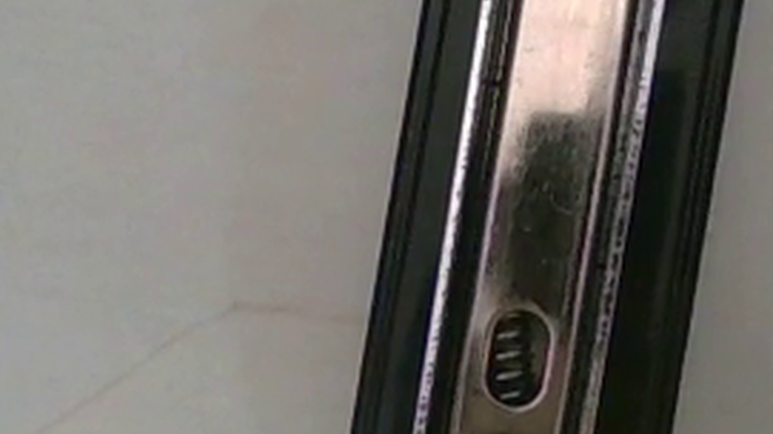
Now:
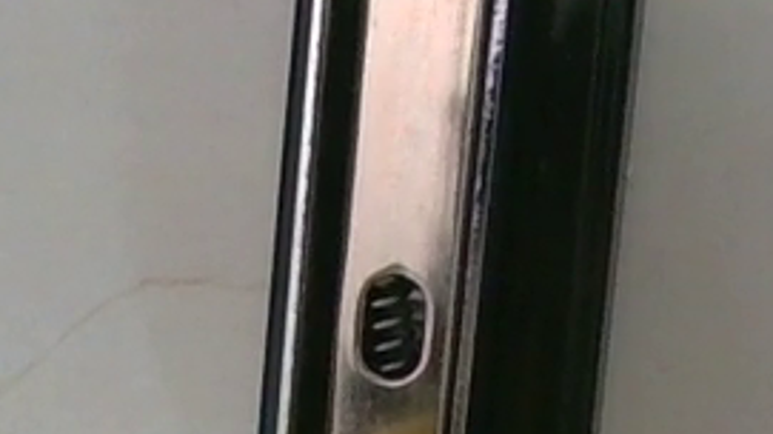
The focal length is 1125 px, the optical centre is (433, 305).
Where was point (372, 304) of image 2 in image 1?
[497, 336]
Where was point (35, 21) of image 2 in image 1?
[149, 54]
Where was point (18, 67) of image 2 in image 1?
[128, 96]
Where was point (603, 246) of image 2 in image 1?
[686, 296]
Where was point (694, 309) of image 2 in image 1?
[761, 359]
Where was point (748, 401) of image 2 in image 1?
out of view
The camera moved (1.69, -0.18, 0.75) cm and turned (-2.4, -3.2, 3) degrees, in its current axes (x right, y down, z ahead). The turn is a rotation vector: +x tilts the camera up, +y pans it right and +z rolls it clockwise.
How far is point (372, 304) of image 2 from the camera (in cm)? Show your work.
In image 1: (497, 336)
Lens distortion: small
With the camera's turn undone = (497, 336) rotated by (2.4, 3.2, -3) degrees = (561, 284)
Disparity in x = 561 - 372 = 189 px
Pixels from centre = 561 - 433 = 128 px
Depth = (focal length * move right - pixels from centre * move ahead) / disparity = (1125 * 1.69 - 128 * 0.75) / 189 = (1901.25 - 96) / 189 = 1805.25 / 189 = 9.6 cm
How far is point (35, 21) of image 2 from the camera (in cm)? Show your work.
In image 1: (149, 54)
Lens distortion: small
With the camera's turn undone = (149, 54) rotated by (2.4, 3.2, -3) degrees = (199, 21)
Disparity in x = 199 - 35 = 164 px
Pixels from centre = 199 - 433 = -234 px
Depth = (focal length * move right - pixels from centre * move ahead) / disparity = (1125 * 1.69 - (-234) * 0.75) / 164 = (1901.25 - (-175.5)) / 164 = 2076.75 / 164 = 12.7 cm
